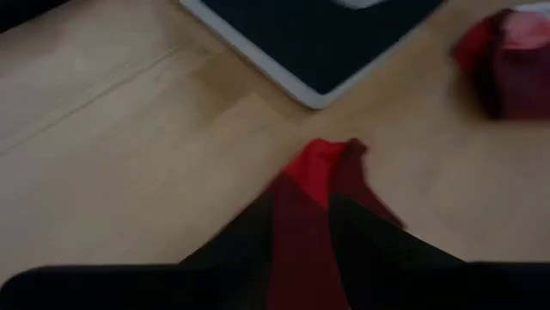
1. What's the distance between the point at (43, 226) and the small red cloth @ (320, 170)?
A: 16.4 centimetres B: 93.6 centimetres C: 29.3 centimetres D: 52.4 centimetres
A: 16.4 centimetres
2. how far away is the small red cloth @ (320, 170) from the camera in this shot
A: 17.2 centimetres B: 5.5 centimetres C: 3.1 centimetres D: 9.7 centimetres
A: 17.2 centimetres
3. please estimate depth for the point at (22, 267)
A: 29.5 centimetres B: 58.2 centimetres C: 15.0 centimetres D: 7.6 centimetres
C: 15.0 centimetres
